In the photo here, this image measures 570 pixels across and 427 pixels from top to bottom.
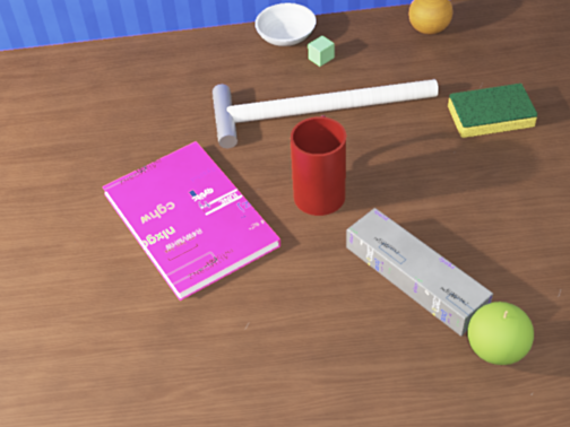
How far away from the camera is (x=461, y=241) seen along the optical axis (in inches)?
44.68

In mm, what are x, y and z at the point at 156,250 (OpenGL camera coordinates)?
(-166, -48, -1127)

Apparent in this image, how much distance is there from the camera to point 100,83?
53.96 inches

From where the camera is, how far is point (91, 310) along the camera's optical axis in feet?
3.57

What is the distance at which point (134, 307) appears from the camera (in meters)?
1.09

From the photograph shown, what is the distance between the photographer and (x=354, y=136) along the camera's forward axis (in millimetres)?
1267

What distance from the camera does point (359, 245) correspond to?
110.7 cm

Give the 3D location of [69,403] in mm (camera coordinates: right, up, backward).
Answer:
(-250, -222, -1004)

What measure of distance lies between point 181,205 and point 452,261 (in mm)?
363

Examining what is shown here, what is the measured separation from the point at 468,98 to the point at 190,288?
19.41 inches

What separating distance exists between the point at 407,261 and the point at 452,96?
319 mm

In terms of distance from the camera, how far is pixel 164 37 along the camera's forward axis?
1.44m

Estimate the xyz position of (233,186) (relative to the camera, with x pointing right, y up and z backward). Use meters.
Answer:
(-0.070, 0.036, -1.193)

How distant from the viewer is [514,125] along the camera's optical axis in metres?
1.25

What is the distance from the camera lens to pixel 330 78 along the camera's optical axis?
135.0 cm

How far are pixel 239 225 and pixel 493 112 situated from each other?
399 millimetres
